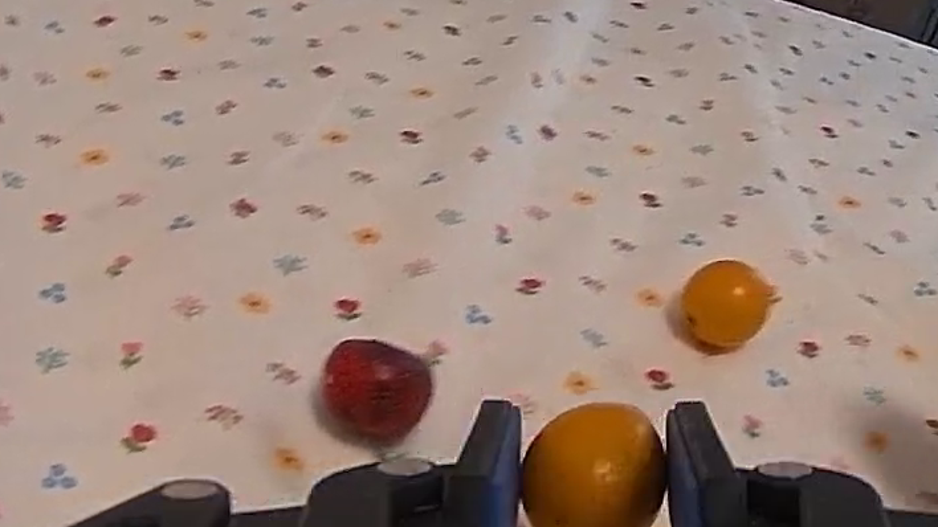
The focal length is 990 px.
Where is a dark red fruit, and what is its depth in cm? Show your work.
Position in the image: (376, 385)
Edges: (324, 367), (424, 410)
Apparent size = sqrt((424 - 324)^2 + (410 - 367)^2) = 109 px
Actual size: about 2.4 cm
Distance from the camera = focal length * actual size / apparent size = 990 * 2.4 / 109 = 21.8 cm
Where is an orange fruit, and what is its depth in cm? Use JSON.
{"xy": [596, 464], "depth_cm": 13.3}
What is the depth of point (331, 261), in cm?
26.7
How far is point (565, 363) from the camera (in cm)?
26.0
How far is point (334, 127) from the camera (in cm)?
32.1
